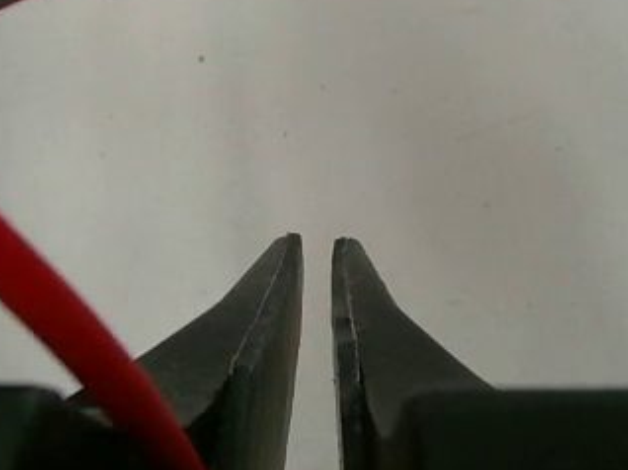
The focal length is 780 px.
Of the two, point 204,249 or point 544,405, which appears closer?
point 544,405

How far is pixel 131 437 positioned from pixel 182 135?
0.50 meters

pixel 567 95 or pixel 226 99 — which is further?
pixel 226 99

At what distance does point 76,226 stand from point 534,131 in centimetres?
30.9

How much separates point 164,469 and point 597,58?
0.52m

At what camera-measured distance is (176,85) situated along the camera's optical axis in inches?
22.61

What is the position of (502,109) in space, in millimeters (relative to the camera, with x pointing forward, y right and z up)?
(512, 127, 85)

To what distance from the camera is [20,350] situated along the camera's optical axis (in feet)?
1.57

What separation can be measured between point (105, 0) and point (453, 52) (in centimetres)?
29.7

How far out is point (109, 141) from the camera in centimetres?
55.7

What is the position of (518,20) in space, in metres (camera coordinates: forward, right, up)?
(0.551, 0.150, 0.157)

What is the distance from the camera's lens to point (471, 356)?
3.58 inches

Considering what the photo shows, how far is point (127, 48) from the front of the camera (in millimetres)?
606

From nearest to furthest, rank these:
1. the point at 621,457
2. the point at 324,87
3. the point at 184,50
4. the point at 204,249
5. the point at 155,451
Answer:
the point at 621,457
the point at 155,451
the point at 204,249
the point at 324,87
the point at 184,50

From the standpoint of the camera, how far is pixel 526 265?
17.68 inches

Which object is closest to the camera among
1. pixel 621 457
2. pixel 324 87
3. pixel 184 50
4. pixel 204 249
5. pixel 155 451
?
pixel 621 457

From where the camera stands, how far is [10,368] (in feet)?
1.56

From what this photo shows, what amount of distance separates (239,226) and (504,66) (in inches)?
8.48

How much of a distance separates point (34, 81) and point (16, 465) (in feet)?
2.00

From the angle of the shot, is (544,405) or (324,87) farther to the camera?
(324,87)

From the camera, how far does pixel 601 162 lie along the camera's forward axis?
47.6 cm

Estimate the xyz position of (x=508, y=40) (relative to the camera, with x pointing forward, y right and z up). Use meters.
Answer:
(0.543, 0.140, 0.140)

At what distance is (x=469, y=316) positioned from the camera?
44.0 cm
